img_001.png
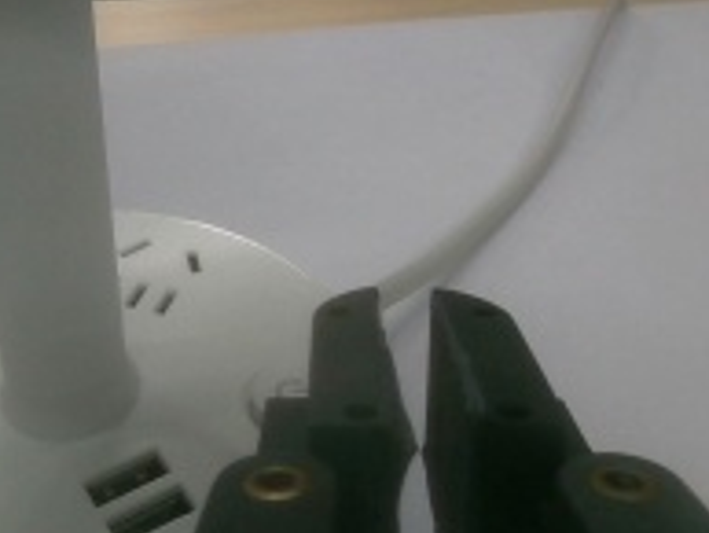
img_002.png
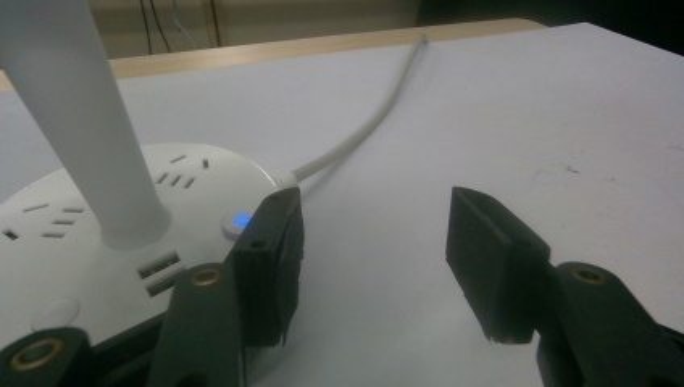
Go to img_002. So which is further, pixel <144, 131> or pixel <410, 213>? Pixel <144, 131>
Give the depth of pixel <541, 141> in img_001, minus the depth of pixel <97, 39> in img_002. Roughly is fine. 19 cm
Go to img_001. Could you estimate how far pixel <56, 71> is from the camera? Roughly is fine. Roughly 10 cm
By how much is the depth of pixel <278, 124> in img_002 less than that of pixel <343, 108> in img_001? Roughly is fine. 5 cm
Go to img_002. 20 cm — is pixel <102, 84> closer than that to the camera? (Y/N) Y
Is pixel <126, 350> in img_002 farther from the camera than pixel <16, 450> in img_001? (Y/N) N
